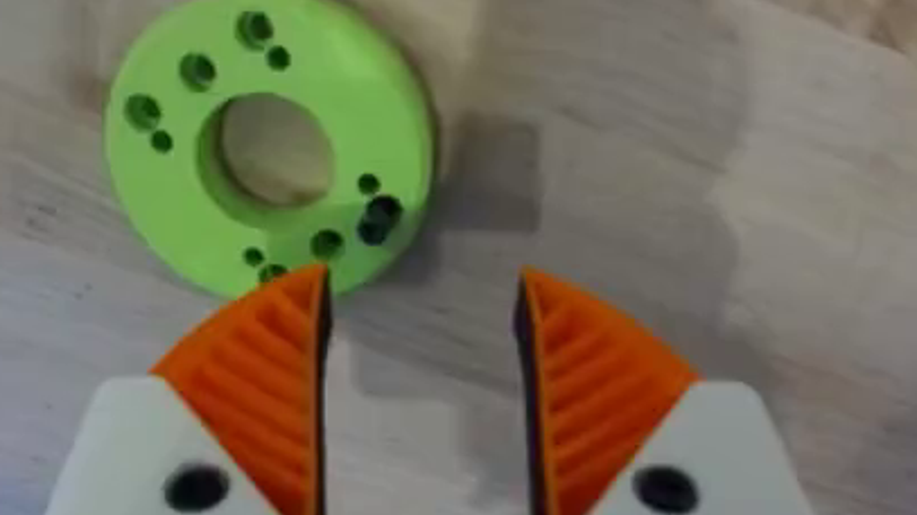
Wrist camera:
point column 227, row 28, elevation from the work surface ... 0.8 inches.
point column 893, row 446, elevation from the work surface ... 0.0 inches.
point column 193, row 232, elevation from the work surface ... 0.8 inches.
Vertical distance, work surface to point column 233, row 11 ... 0.8 inches.
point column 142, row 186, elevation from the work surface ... 0.8 inches.
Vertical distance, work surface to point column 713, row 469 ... 5.8 inches.
